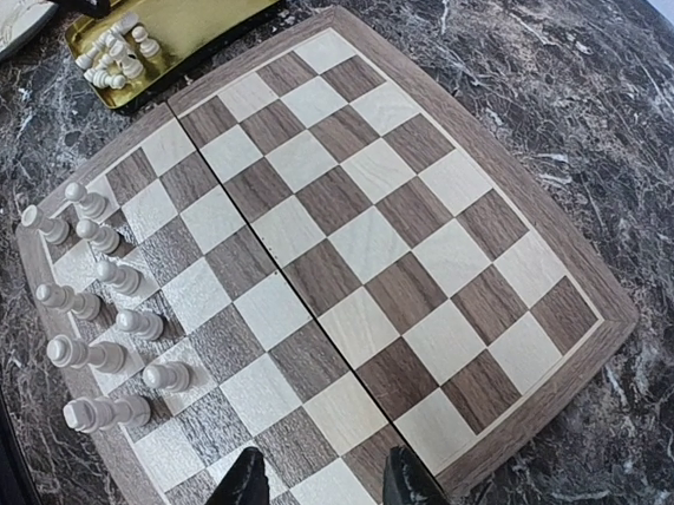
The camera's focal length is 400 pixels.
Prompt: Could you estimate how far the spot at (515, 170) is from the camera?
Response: 211 mm

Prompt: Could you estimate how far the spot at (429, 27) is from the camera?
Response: 280 mm

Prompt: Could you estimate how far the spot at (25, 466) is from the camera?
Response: 194 mm

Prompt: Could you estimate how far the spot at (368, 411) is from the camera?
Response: 177 mm

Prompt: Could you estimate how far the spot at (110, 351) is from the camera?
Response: 182 mm

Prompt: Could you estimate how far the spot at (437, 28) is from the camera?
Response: 279 mm

